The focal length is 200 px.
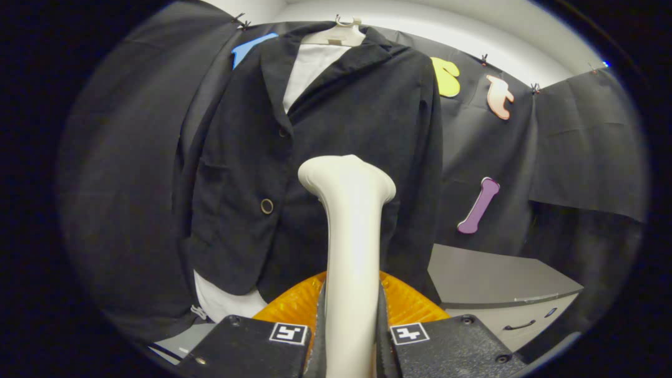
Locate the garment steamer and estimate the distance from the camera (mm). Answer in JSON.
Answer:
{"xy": [349, 264], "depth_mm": 110}

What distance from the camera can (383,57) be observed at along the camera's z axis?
0.272m

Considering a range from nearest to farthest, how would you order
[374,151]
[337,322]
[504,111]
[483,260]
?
[337,322]
[374,151]
[483,260]
[504,111]

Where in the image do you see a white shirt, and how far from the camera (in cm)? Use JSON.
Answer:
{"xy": [309, 71], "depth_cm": 29.6}

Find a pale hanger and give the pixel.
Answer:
(337, 35)

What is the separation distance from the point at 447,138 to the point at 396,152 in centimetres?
55.4

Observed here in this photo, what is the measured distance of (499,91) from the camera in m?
0.594

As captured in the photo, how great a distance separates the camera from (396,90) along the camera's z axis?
281mm

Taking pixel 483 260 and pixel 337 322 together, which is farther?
pixel 483 260

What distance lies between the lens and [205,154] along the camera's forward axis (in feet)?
0.980

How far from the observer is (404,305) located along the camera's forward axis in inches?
3.31

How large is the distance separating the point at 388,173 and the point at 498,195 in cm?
79.3

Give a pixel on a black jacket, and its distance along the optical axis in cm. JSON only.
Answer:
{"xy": [292, 150], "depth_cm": 28.0}

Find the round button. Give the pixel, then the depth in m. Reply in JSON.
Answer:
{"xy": [267, 206], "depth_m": 0.278}

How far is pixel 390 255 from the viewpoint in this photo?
0.952ft

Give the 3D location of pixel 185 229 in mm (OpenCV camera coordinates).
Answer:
(-305, 90, 308)

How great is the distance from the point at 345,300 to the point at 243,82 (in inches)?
16.19

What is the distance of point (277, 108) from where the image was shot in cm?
27.2

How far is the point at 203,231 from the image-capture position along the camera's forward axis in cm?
28.4

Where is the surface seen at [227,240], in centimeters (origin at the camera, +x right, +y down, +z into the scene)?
(-17.6, 9.2, 27.8)

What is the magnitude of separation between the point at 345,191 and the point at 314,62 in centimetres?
31.6

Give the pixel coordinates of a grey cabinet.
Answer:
[493,277]

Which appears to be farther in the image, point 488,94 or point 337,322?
point 488,94
